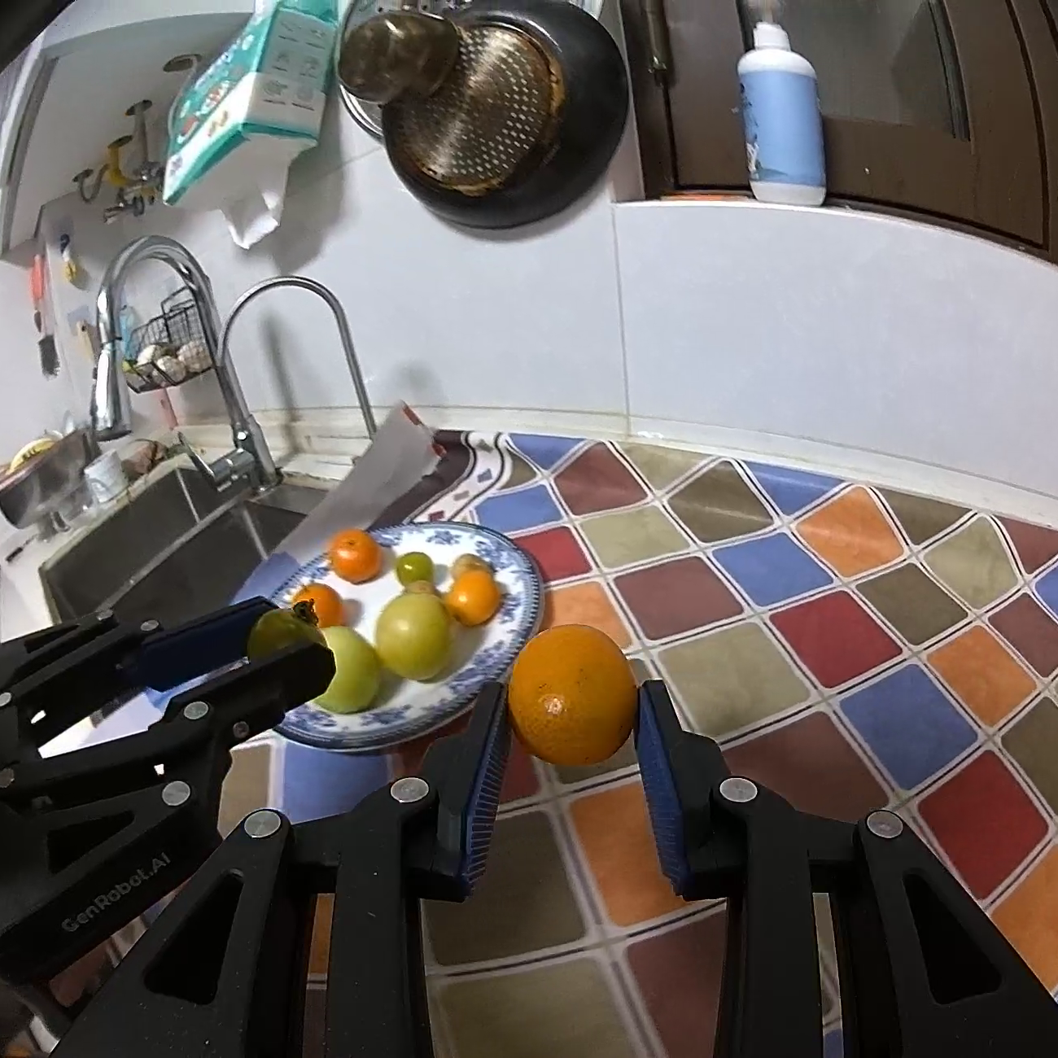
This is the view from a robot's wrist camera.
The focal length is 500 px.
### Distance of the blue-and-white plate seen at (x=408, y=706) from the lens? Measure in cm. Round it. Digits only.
26

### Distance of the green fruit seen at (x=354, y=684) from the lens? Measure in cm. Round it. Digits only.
25

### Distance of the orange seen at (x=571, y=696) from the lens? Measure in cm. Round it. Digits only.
11

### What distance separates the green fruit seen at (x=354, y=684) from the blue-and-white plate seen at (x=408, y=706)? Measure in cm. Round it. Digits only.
3

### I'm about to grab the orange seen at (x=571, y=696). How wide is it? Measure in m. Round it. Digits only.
0.03

